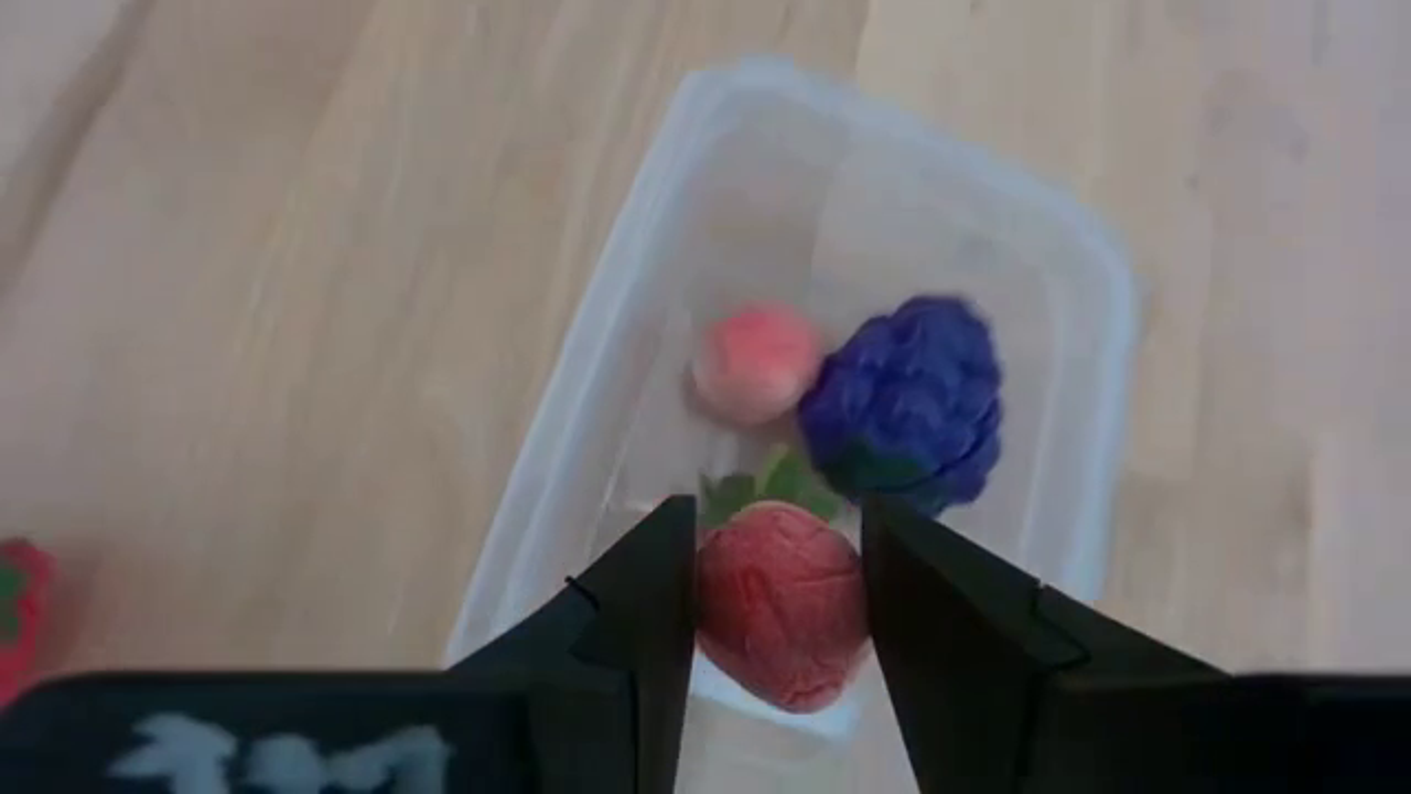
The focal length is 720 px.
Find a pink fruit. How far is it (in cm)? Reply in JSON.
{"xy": [781, 607], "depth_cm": 9.4}
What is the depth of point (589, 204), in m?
0.201
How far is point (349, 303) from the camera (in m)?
0.181
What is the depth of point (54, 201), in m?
0.169
